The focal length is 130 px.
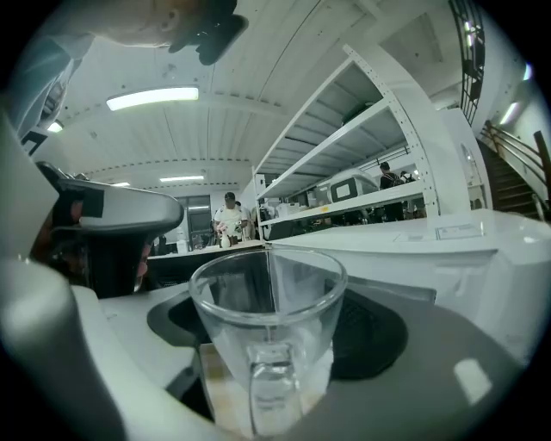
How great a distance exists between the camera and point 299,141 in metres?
1.304

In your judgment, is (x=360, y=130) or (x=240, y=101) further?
(x=240, y=101)

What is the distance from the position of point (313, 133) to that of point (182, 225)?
5.066 metres

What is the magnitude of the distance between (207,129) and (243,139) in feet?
2.553

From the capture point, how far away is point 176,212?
87mm

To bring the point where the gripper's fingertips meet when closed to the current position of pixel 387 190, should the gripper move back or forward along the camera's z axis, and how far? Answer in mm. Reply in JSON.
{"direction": "forward", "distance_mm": 350}

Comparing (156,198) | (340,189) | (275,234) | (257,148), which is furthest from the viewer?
(257,148)

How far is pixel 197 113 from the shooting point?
5.002ft

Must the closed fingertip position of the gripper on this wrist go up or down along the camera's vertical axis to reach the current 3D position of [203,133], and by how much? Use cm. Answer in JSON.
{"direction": "up", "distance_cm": 166.3}

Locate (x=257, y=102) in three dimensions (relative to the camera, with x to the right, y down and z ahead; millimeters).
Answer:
(-245, -1750, 1550)

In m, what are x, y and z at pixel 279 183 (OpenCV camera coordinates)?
(0.057, -0.391, 1.419)

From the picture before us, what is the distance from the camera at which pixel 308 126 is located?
1063 millimetres

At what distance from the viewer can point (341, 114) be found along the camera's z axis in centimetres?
90.8

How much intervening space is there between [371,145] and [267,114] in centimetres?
160.9

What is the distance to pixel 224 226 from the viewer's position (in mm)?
1417

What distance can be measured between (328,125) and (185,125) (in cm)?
224.6

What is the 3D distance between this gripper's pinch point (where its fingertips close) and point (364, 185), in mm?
906

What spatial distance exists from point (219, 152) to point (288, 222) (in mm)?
2777

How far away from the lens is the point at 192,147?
2.316m

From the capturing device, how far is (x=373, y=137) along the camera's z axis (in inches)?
26.02

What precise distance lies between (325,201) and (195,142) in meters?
2.715

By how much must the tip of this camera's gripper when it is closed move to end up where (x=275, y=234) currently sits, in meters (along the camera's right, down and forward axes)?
(0.021, 0.079, 0.971)

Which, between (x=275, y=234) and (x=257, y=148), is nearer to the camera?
(x=275, y=234)

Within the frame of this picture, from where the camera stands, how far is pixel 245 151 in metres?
2.914

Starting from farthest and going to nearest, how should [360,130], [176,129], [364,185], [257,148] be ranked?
[257,148] > [176,129] > [364,185] > [360,130]

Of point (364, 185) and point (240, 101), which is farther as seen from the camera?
point (240, 101)

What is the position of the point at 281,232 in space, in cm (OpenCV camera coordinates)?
(5.3, 10.8, 99.1)
